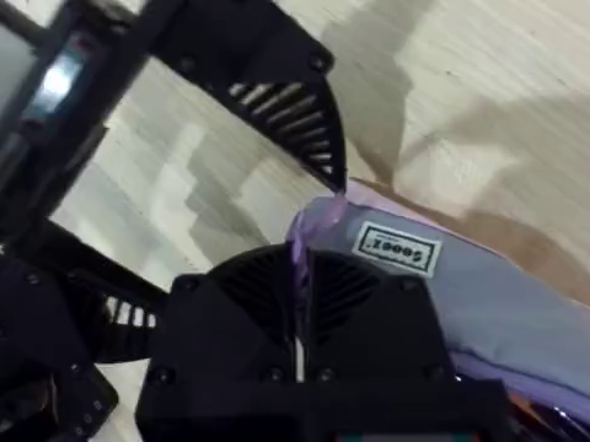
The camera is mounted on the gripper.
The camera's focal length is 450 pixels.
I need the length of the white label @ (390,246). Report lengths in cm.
about 3.7 cm

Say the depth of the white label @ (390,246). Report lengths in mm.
about 208 mm

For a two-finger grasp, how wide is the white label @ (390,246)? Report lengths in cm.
about 1.6 cm

